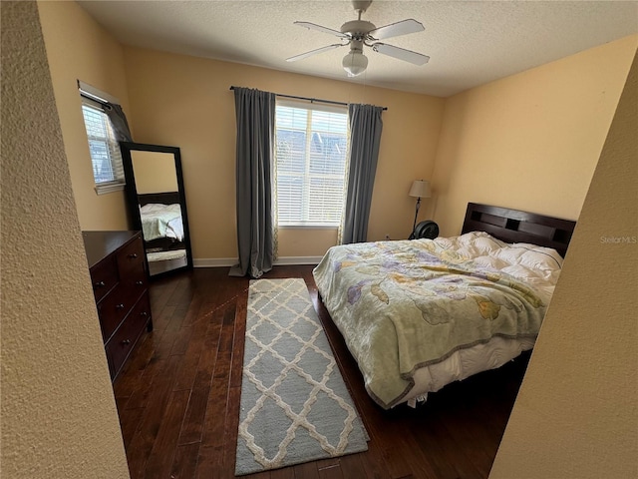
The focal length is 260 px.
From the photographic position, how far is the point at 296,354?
6.69 ft

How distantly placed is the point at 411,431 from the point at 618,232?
4.98 feet

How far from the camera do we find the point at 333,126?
3568 mm

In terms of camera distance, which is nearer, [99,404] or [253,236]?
[99,404]

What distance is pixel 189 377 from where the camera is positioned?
1791mm

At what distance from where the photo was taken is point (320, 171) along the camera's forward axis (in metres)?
3.70

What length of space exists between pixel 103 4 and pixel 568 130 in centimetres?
417

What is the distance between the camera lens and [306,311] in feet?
8.67

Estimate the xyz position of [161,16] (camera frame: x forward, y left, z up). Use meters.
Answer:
(2.19, 1.34, 1.90)

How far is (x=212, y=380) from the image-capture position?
69.9 inches

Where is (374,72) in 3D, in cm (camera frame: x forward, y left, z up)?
(312, -67, 203)

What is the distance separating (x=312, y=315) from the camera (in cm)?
258

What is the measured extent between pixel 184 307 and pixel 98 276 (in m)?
1.29

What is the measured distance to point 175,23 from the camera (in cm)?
228

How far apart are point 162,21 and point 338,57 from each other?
5.44ft

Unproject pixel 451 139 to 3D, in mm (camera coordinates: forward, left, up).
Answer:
(3773, -1941, 1472)

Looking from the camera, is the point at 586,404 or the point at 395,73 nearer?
the point at 586,404

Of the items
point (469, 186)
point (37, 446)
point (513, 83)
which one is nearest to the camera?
point (37, 446)

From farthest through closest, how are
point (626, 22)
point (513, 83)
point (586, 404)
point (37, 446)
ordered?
point (513, 83), point (626, 22), point (586, 404), point (37, 446)

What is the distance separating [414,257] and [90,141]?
3.11 m

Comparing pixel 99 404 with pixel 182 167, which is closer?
pixel 99 404

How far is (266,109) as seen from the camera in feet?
10.4

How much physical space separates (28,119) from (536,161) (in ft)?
11.8
